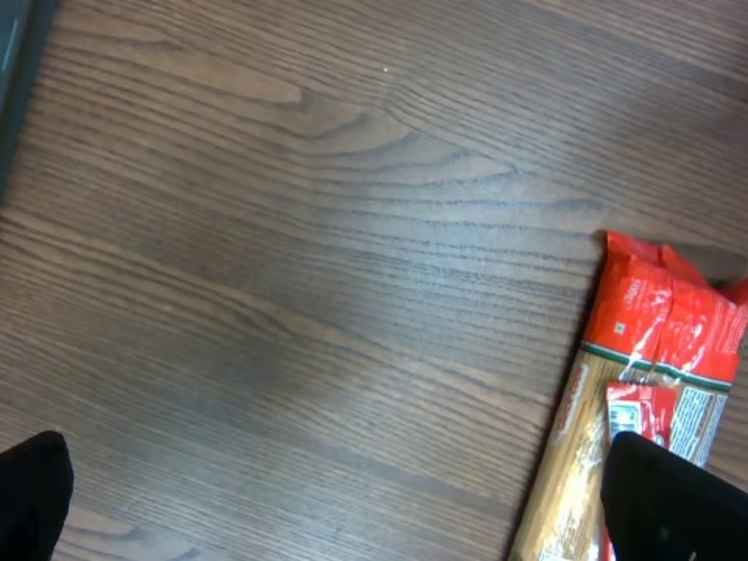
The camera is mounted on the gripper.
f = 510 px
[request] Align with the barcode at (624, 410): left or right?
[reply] right
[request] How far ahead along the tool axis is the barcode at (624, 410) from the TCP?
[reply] Around 0.141 metres to go.
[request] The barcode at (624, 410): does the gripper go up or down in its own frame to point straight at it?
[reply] Shift down.
